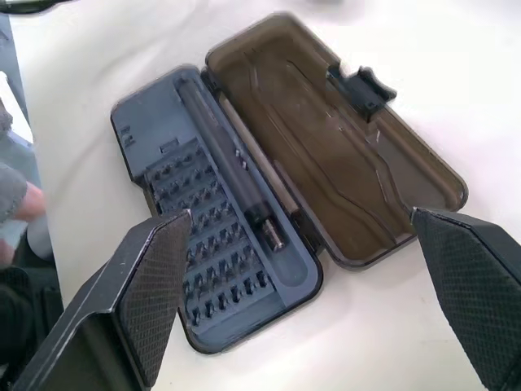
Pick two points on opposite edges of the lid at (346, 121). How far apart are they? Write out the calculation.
Actual span ≈ 9.5 cm
Endpoints: (278, 168), (391, 92)
Span in the image = √((391 − 278)² + (168 − 92)²) = 136 px
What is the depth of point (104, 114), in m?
0.290
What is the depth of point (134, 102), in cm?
27.3
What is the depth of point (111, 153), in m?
0.266
